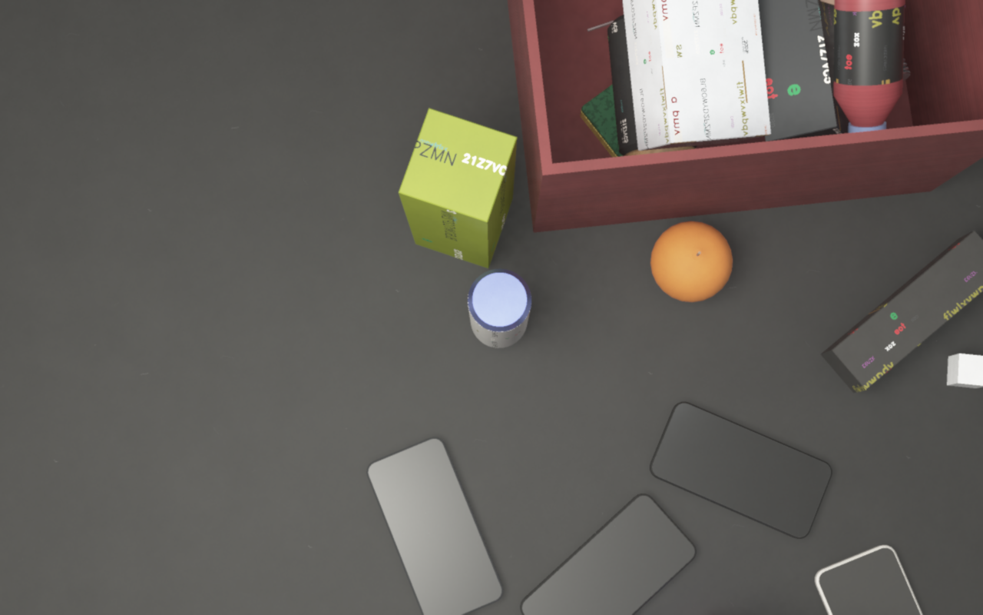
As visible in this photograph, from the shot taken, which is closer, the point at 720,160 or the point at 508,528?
the point at 720,160

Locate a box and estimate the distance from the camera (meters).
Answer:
[909,314], 1.101 meters

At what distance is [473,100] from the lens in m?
1.170

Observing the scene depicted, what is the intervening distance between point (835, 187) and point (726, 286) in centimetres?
13.5

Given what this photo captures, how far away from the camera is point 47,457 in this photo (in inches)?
44.24

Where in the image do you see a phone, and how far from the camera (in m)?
(616,565), 1.101 m

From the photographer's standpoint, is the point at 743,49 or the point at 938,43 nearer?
the point at 743,49

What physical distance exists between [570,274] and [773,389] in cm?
21.7

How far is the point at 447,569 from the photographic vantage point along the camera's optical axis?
1101 mm

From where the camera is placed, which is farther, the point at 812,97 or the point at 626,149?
the point at 626,149

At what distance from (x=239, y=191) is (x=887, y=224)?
24.20 inches

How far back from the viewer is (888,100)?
976 millimetres

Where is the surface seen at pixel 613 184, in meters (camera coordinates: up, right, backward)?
(0.100, 0.099, -0.989)

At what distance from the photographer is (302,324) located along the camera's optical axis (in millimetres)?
1140

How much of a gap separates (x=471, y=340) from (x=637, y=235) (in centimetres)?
18.6

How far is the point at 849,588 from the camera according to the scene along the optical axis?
1098 millimetres

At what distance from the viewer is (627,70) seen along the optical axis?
1087 mm

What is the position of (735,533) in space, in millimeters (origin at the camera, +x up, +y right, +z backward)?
(-207, 223, -1113)

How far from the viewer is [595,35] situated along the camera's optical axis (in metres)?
1.176
